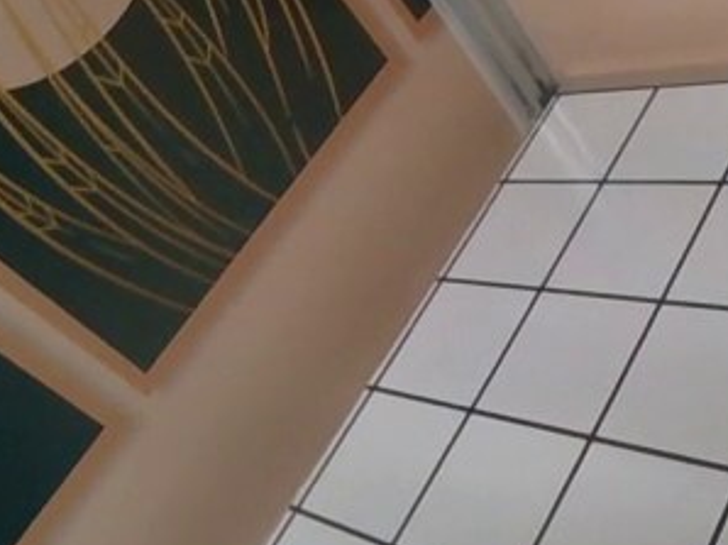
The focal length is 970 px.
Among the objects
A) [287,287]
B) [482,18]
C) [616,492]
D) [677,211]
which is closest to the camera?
[616,492]

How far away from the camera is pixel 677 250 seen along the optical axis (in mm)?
598

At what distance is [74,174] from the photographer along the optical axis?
0.645m

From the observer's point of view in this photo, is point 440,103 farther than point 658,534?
Yes

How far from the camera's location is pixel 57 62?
636 mm

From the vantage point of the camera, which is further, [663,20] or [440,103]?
[440,103]

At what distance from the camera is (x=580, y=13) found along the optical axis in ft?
2.532

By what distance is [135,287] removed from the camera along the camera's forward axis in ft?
2.204

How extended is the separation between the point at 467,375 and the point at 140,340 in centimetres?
22.0

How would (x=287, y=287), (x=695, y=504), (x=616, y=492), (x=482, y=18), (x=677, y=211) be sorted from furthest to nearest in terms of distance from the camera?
(x=482, y=18) > (x=287, y=287) > (x=677, y=211) > (x=616, y=492) > (x=695, y=504)

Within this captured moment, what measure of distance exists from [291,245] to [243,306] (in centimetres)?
6.0

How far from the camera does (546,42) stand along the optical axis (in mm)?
829

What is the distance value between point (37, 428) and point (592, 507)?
13.76 inches

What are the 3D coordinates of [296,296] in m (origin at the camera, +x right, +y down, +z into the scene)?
(-0.048, 0.019, 0.741)

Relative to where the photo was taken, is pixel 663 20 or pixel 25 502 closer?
pixel 25 502

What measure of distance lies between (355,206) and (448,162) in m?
0.104

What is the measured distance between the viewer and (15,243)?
2.055ft

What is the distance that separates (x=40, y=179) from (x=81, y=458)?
178 millimetres

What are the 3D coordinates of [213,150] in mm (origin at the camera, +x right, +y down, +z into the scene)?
(-101, -84, 701)

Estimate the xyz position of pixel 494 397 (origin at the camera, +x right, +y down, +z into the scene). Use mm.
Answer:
(85, 81, 617)

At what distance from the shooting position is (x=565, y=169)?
0.732 metres

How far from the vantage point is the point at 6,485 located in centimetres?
62.8

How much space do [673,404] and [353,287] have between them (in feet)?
1.025
